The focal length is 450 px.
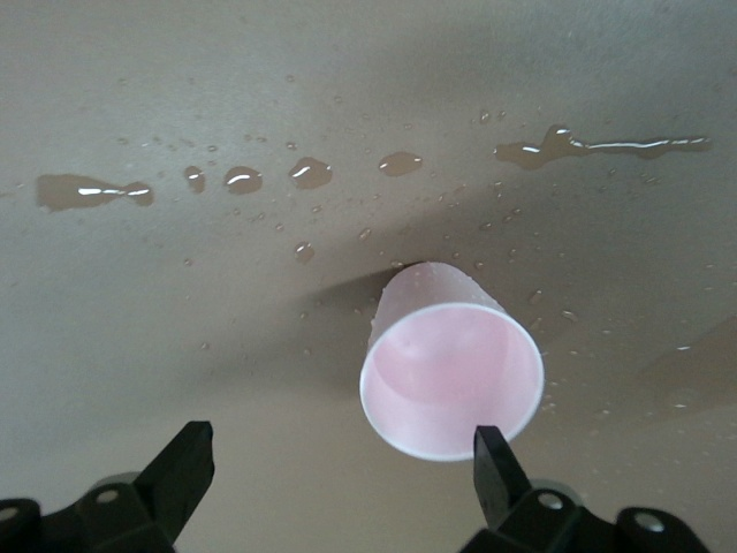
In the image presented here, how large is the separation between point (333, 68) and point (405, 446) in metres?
0.18

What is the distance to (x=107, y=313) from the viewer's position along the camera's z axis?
266 mm

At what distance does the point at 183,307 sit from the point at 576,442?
0.27 meters

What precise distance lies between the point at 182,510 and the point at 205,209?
6.29 inches

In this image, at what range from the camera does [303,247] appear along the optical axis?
0.820 ft

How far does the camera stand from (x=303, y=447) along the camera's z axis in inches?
11.91

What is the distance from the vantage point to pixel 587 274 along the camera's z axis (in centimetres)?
25.6

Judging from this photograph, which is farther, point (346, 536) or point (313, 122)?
point (346, 536)

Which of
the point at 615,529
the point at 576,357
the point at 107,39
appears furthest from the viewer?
the point at 576,357

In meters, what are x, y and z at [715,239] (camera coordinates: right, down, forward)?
(0.193, -0.024, 0.248)

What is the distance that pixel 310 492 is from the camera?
317 mm

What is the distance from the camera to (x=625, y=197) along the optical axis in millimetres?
240

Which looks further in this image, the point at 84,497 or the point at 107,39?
the point at 107,39

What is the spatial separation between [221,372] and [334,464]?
0.333 feet

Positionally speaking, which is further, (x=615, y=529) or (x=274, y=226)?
(x=274, y=226)

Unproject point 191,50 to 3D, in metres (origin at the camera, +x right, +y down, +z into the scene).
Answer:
(-0.087, -0.111, 0.213)

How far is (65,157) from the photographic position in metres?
0.23

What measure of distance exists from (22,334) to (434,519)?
0.30 metres

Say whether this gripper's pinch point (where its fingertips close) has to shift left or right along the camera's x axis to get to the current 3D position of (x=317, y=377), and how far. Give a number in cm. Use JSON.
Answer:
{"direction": "left", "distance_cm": 2.4}

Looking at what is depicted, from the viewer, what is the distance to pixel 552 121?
22.5 cm

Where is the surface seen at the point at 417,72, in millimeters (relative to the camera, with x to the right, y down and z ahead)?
(22, -102, 217)

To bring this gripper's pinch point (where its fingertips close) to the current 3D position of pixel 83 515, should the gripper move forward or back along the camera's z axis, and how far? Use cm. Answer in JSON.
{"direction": "back", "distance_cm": 6.7}

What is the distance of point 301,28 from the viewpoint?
0.688ft

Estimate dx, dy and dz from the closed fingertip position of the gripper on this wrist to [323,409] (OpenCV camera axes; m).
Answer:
(-0.022, 0.021, 0.127)

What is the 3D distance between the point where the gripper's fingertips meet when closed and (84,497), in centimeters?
8.4

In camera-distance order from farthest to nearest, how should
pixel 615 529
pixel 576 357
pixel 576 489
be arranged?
pixel 576 489 → pixel 576 357 → pixel 615 529

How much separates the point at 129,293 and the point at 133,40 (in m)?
0.13
